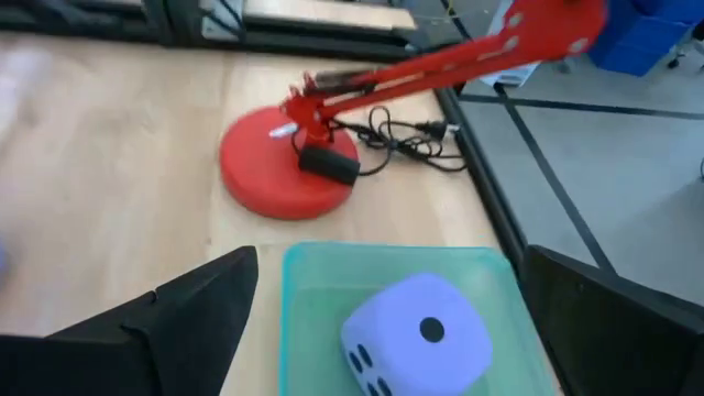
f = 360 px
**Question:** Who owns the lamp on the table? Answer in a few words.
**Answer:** Can't tell from the photo.

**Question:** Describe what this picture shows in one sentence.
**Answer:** A robot gripper or hand-held gripper is over a light wooden table with a lavender-blue die in a teal tray and a red desk lamp behind it.

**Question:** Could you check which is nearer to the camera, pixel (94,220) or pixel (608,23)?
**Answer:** Pixel (94,220)

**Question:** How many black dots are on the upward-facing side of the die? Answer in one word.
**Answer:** One

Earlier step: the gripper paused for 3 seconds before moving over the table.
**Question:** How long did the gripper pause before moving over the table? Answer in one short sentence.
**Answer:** The gripper paused for 3 seconds.

